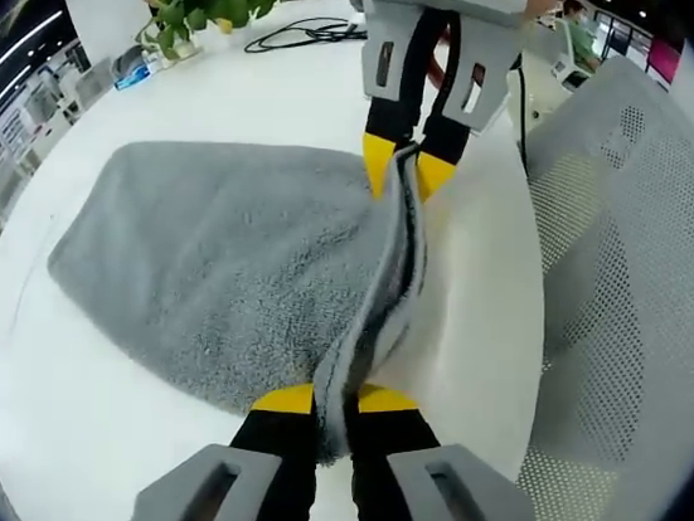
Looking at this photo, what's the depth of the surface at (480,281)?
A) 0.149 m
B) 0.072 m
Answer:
A
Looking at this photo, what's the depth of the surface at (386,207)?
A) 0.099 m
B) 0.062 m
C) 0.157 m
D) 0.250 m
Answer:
C
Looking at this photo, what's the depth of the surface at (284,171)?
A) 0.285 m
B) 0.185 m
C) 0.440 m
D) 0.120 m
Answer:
B
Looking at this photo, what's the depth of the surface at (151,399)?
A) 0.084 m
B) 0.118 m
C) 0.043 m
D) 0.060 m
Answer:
B
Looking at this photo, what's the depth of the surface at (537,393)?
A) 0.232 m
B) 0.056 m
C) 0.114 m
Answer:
C
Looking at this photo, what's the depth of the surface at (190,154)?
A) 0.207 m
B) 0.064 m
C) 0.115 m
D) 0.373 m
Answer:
A
